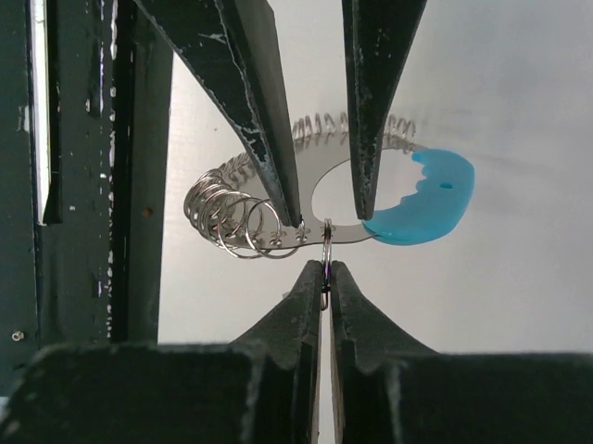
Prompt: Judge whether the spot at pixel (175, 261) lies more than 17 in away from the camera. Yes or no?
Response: no

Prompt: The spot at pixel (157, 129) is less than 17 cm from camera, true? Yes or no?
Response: no

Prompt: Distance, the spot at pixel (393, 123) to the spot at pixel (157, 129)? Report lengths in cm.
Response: 18.4 cm

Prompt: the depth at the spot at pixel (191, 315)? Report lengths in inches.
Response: 14.2 in

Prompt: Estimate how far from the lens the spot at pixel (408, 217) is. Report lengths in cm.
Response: 16.8 cm

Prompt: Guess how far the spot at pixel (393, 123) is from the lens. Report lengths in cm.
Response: 30.2 cm

